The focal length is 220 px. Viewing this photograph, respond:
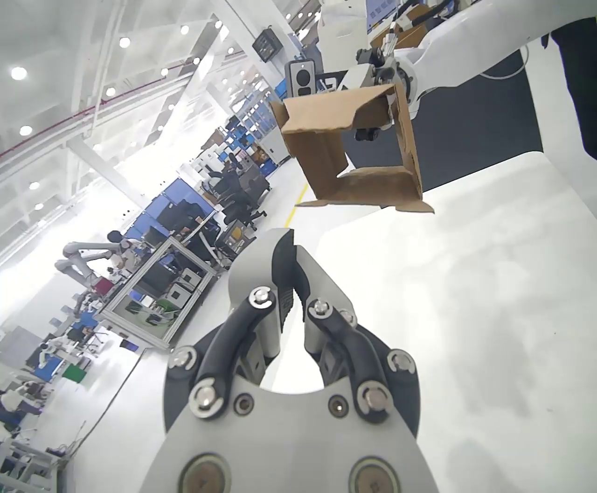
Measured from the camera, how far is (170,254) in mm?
3734

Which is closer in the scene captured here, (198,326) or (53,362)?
(198,326)

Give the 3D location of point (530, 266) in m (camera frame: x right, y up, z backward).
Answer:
(0.367, -0.026, -0.318)

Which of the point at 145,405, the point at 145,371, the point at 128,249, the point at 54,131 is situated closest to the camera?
the point at 145,405

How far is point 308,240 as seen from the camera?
230.0 cm

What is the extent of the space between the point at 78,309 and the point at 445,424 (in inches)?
194.59

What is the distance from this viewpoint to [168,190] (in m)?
7.07

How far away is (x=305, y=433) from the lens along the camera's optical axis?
0.180 ft

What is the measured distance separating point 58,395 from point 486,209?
31.100 ft

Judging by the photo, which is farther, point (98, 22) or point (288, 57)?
point (288, 57)

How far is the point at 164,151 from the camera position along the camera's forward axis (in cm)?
714.4

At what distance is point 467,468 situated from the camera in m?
0.23

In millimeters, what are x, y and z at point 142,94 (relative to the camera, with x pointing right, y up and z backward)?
(-4489, 4697, -6389)

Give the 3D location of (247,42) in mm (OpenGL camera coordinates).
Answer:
(-1233, 5802, -5933)

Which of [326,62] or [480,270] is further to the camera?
[326,62]

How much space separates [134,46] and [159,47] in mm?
782

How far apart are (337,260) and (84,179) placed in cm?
873.8

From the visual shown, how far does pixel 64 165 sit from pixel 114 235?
522.2cm

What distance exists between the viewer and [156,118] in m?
7.08

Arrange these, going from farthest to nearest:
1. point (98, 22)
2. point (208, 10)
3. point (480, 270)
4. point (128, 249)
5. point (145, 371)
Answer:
point (208, 10) > point (98, 22) > point (128, 249) > point (145, 371) > point (480, 270)

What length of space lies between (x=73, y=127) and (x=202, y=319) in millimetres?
6680

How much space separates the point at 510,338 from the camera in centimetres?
28.2

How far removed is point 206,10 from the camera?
5643 millimetres
